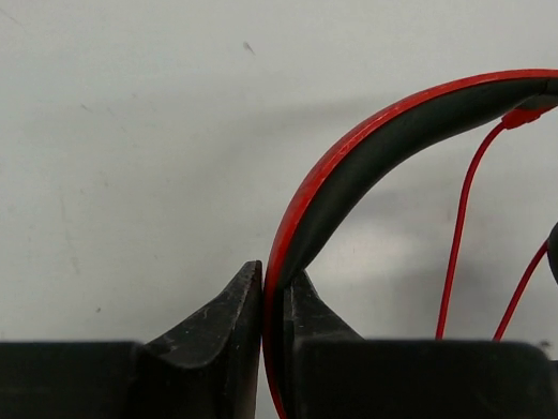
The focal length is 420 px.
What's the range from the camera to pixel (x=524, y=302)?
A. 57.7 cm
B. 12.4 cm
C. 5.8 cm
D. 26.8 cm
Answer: D
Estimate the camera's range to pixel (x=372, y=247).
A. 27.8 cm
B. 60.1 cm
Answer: A
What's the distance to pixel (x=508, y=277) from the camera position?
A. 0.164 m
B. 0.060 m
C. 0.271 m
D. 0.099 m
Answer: C
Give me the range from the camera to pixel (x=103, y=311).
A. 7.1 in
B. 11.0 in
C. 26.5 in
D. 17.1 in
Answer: B
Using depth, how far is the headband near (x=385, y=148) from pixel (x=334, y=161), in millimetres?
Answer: 15 mm
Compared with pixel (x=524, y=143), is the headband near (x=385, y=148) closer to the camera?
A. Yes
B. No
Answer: A
